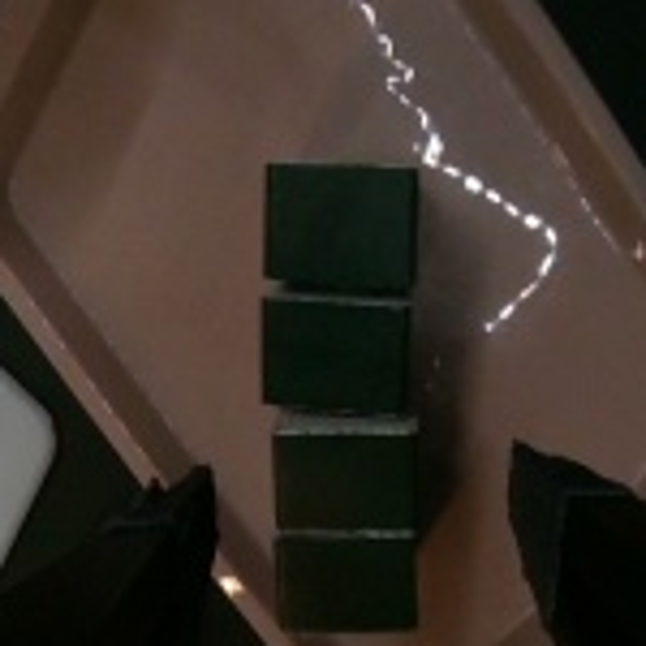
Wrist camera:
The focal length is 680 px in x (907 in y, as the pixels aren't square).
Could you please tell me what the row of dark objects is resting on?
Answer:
On the pinkish tray.
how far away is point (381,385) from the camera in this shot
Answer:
0.161 meters.
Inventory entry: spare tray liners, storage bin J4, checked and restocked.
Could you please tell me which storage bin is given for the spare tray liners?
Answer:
The spare tray liners are listed in storage bin J4.
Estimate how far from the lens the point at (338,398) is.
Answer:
0.162 meters.
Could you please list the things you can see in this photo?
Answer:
There are some dark green blocks, a pinkish tray, two black gripper fingers and part of a white object at the left edge.
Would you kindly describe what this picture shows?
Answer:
It shows a dim view of a row of dark green, box-shaped pieces on a pinkish tray, with black gripper fingers on either side and a bright, dotted light reflection at the upper right.
